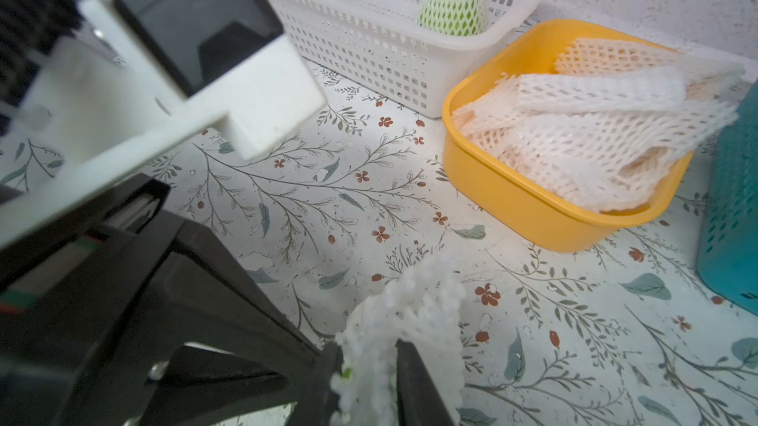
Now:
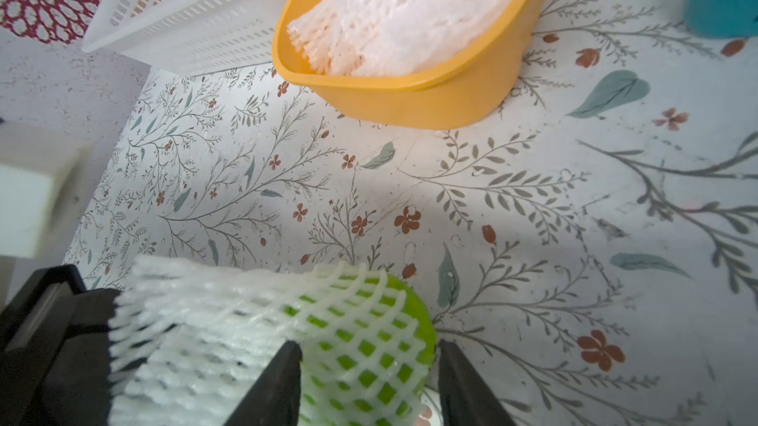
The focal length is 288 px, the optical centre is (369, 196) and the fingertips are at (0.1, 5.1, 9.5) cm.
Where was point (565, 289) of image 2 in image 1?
[606, 405]
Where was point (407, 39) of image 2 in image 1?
[567, 177]
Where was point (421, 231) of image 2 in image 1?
[498, 309]
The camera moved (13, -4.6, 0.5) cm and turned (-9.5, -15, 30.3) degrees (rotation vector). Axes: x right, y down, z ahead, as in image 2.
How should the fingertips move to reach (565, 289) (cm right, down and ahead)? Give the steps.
Match in image 1: (606, 405)
Lens distortion: small
Without the rotation = (606, 405) rotated by (9.5, 15, -30.3) degrees = (835, 197)
Parallax in x = 835 - 565 = 270 px
Pixels from centre = 835 - 369 = 466 px
Depth = (focal length · move right - pixels from centre · move ahead) / parallax = (288 · 13 - 466 · 0.5) / 270 = (3744 - 233) / 270 = 3511 / 270 = 13.0 cm
Right of the camera ≈ 8.9 cm
Down from the camera ≈ 3.9 cm
From the fingertips = (right, down, depth) - fingertips = (8.9, 3.9, 13.0) - (0.1, 5.1, 9.5) = (8.8, -1.2, 3.5) cm
Would the fingertips close on that exact spot? no
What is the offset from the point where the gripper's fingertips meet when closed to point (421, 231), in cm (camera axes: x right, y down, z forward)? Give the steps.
Match in image 1: (498, 309)
Lens distortion: small
Without the rotation = (498, 309) rotated by (9.5, 15, -30.3) degrees = (630, 162)
Parallax in x = 630 - 421 = 209 px
Pixels from centre = 630 - 369 = 261 px
Depth = (focal length · move right - pixels from centre · move ahead) / parallax = (288 · 13 - 261 · 0.5) / 209 = (3744 - 130.5) / 209 = 3613.5 / 209 = 17.3 cm
Right of the camera = (x - centre x) · depth / focal length = (421 - 369) · 17.3 / 288 = 3.1 cm
Down from the camera = (y - centre y) · depth / focal length = (231 - 196) · 17.3 / 288 = 2.1 cm
From the fingertips = (right, down, depth) - fingertips = (3.1, 2.1, 17.3) - (0.1, 5.1, 9.5) = (3.0, -3.0, 7.8) cm
Would the fingertips close on that exact spot? no
